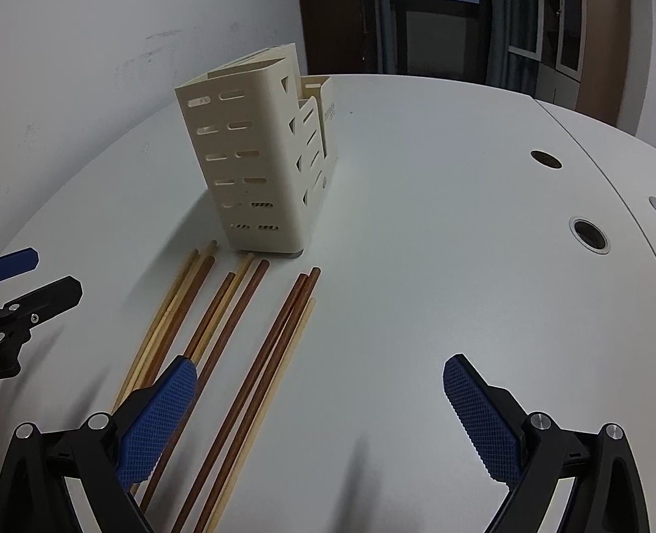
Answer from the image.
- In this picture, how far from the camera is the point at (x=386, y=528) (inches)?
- 4.7 in from the camera.
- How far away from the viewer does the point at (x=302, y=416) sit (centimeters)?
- The point at (x=302, y=416) sits about 17.4 cm away.
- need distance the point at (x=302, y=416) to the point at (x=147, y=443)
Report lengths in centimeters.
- Estimated: 12.0 cm.
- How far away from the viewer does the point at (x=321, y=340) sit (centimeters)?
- Depth: 21.1 cm.
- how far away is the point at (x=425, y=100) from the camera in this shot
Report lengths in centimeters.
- It's 55.6 cm away.
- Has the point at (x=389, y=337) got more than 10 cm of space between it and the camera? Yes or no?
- Yes
